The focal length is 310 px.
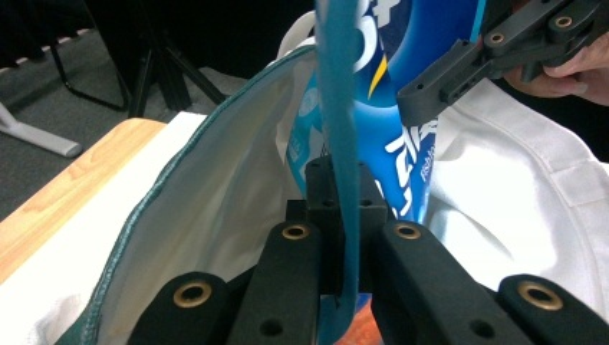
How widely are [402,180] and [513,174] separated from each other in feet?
0.41

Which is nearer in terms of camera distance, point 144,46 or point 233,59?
point 144,46

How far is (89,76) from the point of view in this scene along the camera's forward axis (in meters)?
1.61

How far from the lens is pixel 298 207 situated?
9.6 cm

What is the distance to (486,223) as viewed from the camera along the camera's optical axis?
8.18 inches

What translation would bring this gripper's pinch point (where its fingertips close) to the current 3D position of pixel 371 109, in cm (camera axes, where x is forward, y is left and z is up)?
(-0.2, -1.4, 3.0)

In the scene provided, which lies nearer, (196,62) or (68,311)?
(68,311)

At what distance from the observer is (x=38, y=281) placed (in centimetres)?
24.9

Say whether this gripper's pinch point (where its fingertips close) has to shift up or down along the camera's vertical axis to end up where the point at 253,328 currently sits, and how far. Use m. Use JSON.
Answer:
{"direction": "down", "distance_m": 0.017}

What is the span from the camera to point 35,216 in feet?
1.02

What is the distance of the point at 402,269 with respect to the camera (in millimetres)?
63

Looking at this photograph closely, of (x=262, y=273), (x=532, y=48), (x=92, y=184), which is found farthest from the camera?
(x=92, y=184)

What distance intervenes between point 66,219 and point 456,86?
361 mm

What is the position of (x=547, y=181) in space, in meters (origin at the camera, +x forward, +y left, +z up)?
(0.208, -0.164, -0.006)

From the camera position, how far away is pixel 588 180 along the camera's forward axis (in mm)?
186

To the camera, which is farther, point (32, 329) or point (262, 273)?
point (32, 329)

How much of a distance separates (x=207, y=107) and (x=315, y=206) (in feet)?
4.72

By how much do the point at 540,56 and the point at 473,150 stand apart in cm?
10.2

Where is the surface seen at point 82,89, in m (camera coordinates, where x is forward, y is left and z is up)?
(1.534, 1.102, 0.412)

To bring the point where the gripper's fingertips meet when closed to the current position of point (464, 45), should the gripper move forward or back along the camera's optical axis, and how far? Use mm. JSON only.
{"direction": "forward", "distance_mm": 23}

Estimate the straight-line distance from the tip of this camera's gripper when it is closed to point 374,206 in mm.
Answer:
37

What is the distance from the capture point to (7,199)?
1.09m

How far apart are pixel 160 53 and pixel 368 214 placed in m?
1.35

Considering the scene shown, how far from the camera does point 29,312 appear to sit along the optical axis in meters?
0.23

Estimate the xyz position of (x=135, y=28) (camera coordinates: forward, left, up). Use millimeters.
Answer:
(1143, 624, 535)

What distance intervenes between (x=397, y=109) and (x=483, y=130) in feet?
0.46

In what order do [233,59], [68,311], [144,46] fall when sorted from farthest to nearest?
1. [233,59]
2. [144,46]
3. [68,311]
